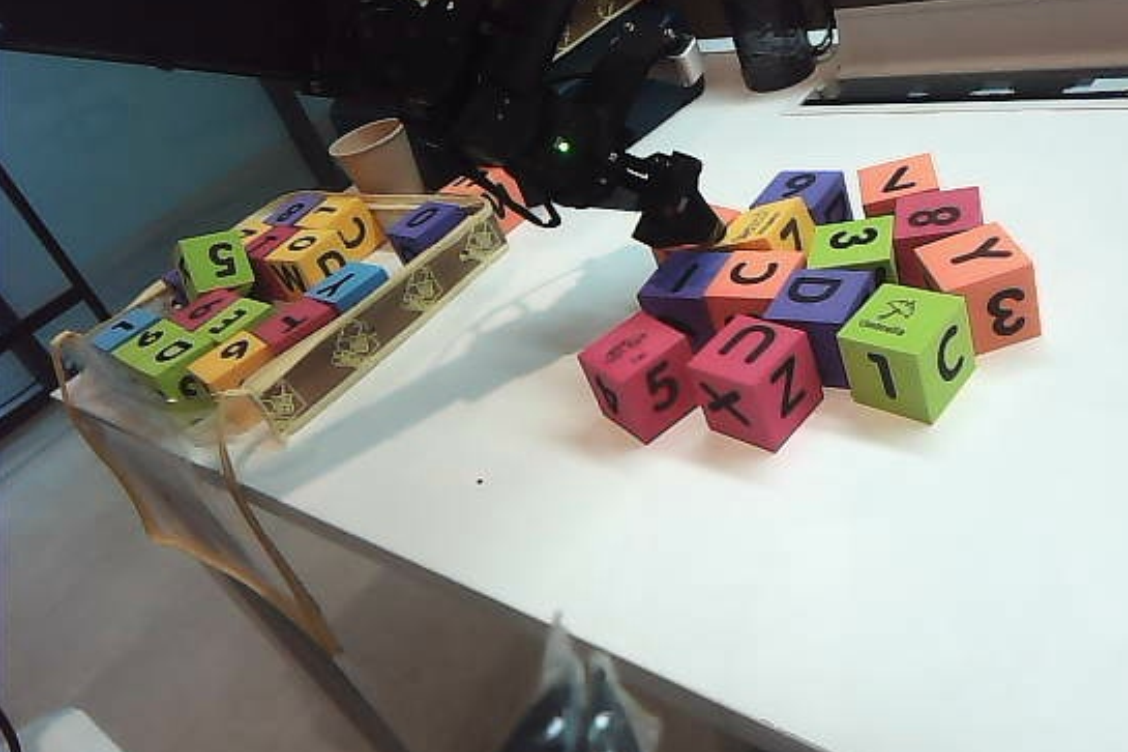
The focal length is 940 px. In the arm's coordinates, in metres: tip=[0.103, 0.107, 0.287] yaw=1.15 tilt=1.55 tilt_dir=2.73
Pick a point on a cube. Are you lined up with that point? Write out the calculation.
Cube: at (752, 376)
Where the gripper would land if lowered vertically: below the picture
Error right in the picture ~ -0.021 m
Error up in the picture ~ 0.349 m
Picture right, in the arm's axes = (cos(yaw), sin(yaw)) = (cos(1.15), sin(1.15)) = (0.408, 0.913)
Picture up, in the arm's axes = (-sin(yaw), cos(yaw)) = (-0.913, 0.408)
Move = error right * picture right + error up * picture up = -0.021 * (0.408, 0.913) + 0.349 * (-0.913, 0.408) = (-0.327, 0.123) m
Target = tip + move = (0.103, 0.107) + (-0.327, 0.123) = (-0.224, 0.230) m
Distance to move = sqrt((-0.327)**2 + 0.123**2) = 0.349 m
Lined up (within 0.02 m)? 0.349 >= 0.02, so no
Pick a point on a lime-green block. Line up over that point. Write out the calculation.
Lime-green block: at (909, 355)
Where the gripper would land if lowered vertically: below the picture
Error right in the picture ~ 0.062 m
Error up in the picture ~ 0.340 m
Picture right, in the arm's axes = (cos(yaw), sin(yaw)) = (cos(1.15), sin(1.15)) = (0.408, 0.913)
Picture up, in the arm's axes = (-sin(yaw), cos(yaw)) = (-0.913, 0.408)
Move = error right * picture right + error up * picture up = 0.062 * (0.408, 0.913) + 0.340 * (-0.913, 0.408) = (-0.285, 0.195) m
Target = tip + move = (0.103, 0.107) + (-0.285, 0.195) = (-0.182, 0.302) m
Distance to move = sqrt((-0.285)**2 + 0.195**2) = 0.345 m
Lined up before the move (within 0.02 m)? 0.345 >= 0.02, so no
